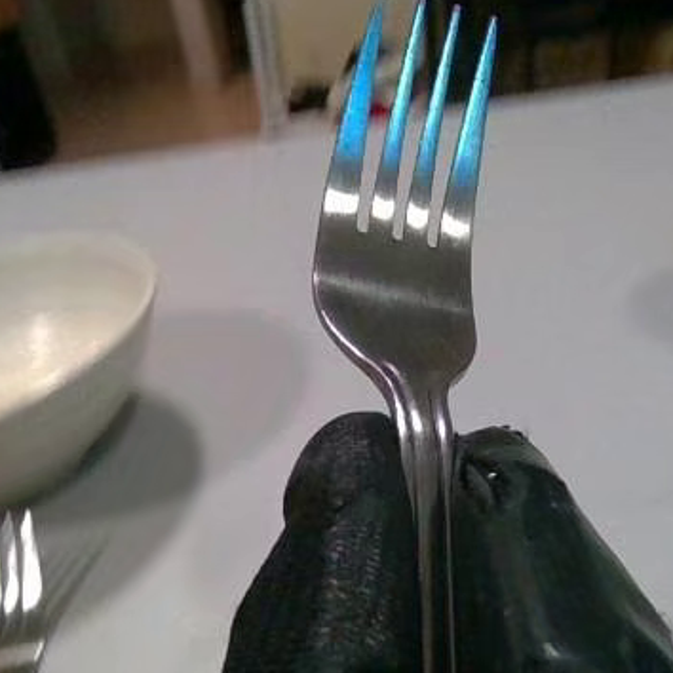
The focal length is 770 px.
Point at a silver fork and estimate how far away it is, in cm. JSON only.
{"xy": [392, 293], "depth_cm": 11.8}
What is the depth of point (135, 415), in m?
0.326
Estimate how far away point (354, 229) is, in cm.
12.3
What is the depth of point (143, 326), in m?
0.277
